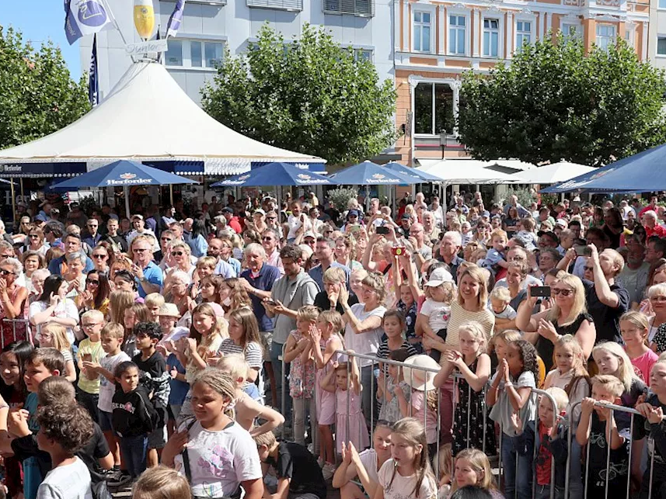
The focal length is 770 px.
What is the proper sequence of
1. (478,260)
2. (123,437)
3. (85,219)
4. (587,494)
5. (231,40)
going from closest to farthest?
(587,494) < (123,437) < (478,260) < (85,219) < (231,40)

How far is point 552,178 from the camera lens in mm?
19076

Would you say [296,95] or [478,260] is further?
[296,95]

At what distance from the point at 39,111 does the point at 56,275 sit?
2069 centimetres

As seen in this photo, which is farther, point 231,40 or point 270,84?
point 231,40

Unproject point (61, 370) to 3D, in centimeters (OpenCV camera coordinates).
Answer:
(-192, 86, 560)

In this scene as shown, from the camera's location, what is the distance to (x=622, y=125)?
1065 inches

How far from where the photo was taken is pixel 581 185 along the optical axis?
846 centimetres

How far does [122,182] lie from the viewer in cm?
1359

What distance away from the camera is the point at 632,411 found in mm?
4132

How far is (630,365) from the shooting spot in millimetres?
4697

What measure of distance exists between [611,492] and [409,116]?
103 ft

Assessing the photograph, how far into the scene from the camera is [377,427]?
4.67 meters

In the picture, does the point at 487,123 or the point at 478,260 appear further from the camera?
the point at 487,123

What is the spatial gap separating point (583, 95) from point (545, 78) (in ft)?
4.96

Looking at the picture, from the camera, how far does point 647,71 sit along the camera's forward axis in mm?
28028

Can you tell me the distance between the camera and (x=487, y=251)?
905cm

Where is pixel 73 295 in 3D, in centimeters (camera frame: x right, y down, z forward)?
(-261, 46, 793)

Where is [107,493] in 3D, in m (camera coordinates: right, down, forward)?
(-1.20, 1.31, 4.20)

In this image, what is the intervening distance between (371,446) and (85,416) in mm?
2430

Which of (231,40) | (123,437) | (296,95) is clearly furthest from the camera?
(231,40)

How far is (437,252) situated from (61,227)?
704cm

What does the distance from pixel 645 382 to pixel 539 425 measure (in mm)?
859
